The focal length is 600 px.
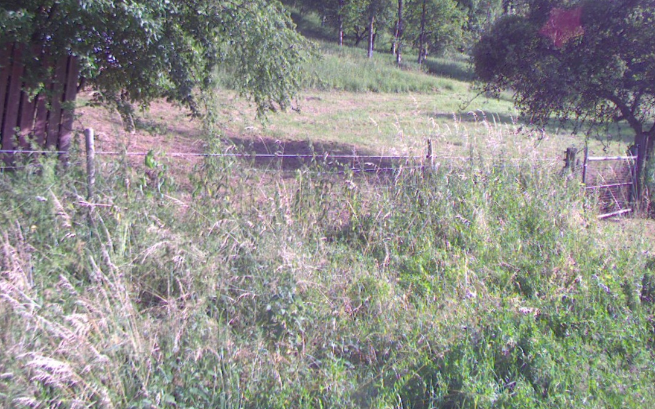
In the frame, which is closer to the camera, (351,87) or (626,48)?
(626,48)

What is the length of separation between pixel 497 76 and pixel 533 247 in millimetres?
13827

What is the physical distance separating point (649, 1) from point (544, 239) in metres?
12.9

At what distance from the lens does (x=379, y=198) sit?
6.19 m

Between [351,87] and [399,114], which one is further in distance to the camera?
[351,87]

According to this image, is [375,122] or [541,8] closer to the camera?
[541,8]

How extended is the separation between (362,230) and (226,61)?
318 centimetres

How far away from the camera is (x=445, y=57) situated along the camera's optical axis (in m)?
61.8

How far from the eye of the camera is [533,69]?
17.0 m

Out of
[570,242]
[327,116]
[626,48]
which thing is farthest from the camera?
[327,116]

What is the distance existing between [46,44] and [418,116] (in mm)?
22186

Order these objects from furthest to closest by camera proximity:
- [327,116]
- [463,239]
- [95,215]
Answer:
[327,116], [463,239], [95,215]

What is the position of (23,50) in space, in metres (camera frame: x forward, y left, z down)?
(7.53, 4.03, -1.95)

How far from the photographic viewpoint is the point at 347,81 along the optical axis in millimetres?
36075

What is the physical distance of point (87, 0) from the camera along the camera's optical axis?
6544 millimetres

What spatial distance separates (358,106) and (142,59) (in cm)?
2085

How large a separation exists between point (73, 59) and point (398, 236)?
213 inches

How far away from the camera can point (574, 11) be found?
53.1ft

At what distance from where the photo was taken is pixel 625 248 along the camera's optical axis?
713cm

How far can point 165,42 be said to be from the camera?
790 centimetres

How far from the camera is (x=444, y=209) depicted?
6.61 m

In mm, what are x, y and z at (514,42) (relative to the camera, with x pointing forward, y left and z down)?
(16702, -5134, -4328)

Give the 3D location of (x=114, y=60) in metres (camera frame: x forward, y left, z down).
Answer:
(9.58, 3.54, -2.30)
